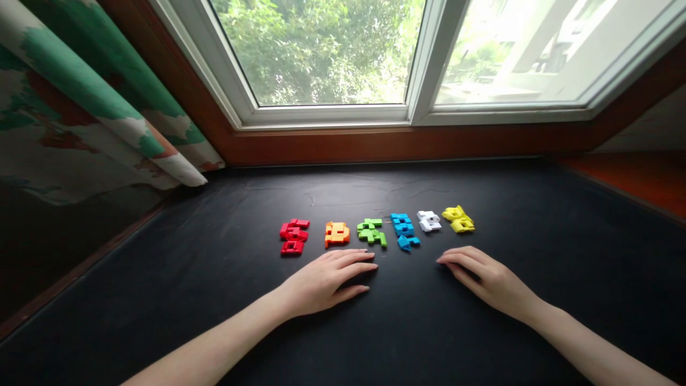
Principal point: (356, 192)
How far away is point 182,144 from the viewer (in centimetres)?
44.1

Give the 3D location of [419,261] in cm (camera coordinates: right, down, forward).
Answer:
(11.2, 16.4, 29.9)

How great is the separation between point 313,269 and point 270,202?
26.0 cm

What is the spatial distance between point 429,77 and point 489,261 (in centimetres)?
53.0

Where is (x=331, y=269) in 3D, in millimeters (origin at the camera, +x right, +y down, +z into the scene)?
(-37, 150, 247)

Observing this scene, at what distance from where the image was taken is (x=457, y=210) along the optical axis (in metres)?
0.39

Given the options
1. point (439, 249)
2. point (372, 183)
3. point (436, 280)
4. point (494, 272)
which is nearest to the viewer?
point (494, 272)

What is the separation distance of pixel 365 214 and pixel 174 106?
541 millimetres

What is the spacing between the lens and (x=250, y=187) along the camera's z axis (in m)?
0.48

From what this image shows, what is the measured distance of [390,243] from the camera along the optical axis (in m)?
0.33

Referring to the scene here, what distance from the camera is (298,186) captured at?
48.0cm

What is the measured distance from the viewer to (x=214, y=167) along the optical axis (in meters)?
0.53

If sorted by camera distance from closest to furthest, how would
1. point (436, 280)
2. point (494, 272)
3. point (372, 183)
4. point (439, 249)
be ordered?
1. point (494, 272)
2. point (436, 280)
3. point (439, 249)
4. point (372, 183)

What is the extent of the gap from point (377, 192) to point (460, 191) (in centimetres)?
22.4

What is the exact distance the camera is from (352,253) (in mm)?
282

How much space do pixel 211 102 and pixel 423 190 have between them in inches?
24.36

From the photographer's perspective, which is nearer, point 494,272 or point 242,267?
point 494,272

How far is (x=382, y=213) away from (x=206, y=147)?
547 millimetres

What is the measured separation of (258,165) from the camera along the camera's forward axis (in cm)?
59.2

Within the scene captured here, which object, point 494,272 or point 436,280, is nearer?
point 494,272

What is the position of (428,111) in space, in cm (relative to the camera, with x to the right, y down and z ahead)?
(20.4, -30.5, 47.2)

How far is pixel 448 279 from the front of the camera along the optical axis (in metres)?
0.27
